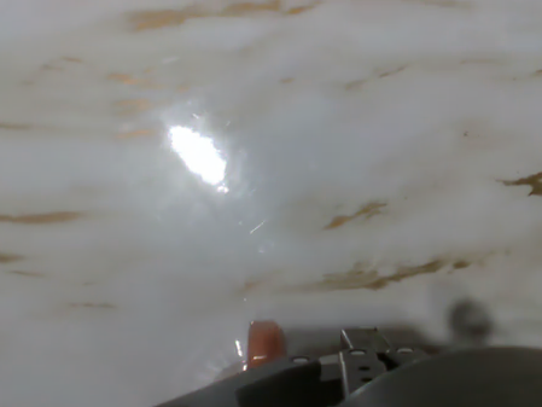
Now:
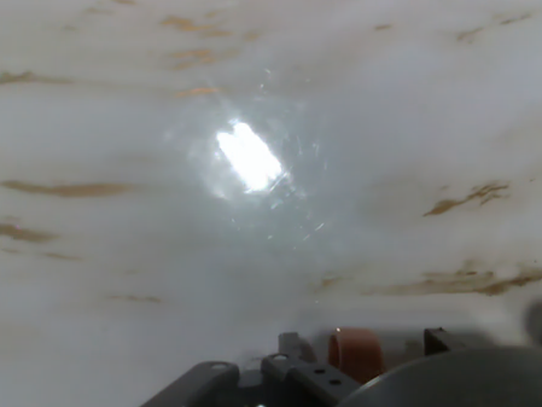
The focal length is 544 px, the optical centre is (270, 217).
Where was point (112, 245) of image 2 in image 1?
[71, 262]
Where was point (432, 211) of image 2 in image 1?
[331, 225]
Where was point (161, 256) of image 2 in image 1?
[112, 269]
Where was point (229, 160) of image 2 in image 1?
[167, 188]
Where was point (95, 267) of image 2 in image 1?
[57, 281]
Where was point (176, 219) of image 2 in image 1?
[124, 238]
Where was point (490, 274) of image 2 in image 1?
[374, 273]
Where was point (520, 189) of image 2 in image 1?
[397, 205]
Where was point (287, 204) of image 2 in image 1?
[216, 223]
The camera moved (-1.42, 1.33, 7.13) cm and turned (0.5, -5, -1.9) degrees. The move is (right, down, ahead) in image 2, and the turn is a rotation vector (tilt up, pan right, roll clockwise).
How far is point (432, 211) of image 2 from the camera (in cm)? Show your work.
In image 1: (331, 225)
Lens distortion: small
Corrected for the turn = (331, 225) rotated by (-0.5, 5, 1.9) degrees = (379, 233)
Disparity in x = 379 − 432 = -53 px
Pixels from centre = 379 − 270 = 109 px
Depth = (focal length × move right − pixels from centre × move ahead) / disparity = (544 × (-1.42) − 109 × 7.13) / (-53) = (-772.48 − 777.17) / (-53) = -1549.65 / (-53) = 29.2 cm
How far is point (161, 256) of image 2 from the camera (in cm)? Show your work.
In image 1: (112, 269)
Lens distortion: small
Corrected for the turn = (112, 269) rotated by (-0.5, 5, 1.9) degrees = (161, 268)
Disparity in y = 268 − 256 = 12 px
Pixels from centre = 268 − 217 = 51 px
Depth = (focal length × move down − pixels from centre × move ahead) / disparity = (544 × 1.33 − 51 × 7.13) / 12 = (723.52 − 363.63) / 12 = 359.89 / 12 = 30.0 cm
